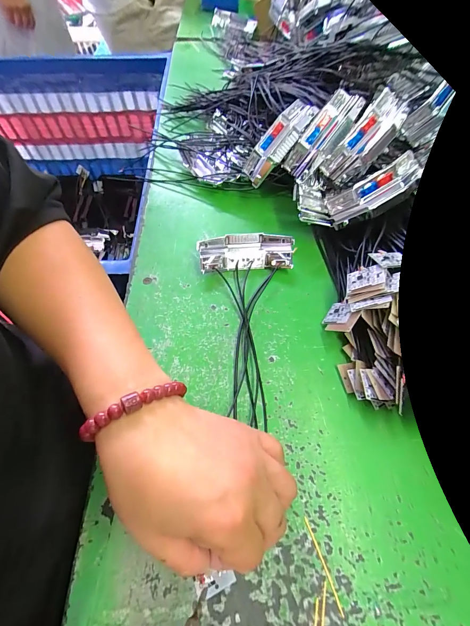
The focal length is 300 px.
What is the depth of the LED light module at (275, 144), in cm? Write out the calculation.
Edges: (313, 106), (252, 185)
Actual size ≈ 11.1 cm
Size in the image = √((313 - 252)² + (185 - 106)²) = 100 px
Distance = focal length · actual size / size in the image = 300 · 11.1 / 100 = 33.3 cm
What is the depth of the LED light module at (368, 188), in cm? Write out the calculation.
Edges: (330, 219), (423, 167)
Actual size ≈ 10.6 cm
Size in the image = √((423 - 330)² + (219 - 167)²) = 107 px
Distance = focal length · actual size / size in the image = 300 · 10.6 / 107 = 29.7 cm
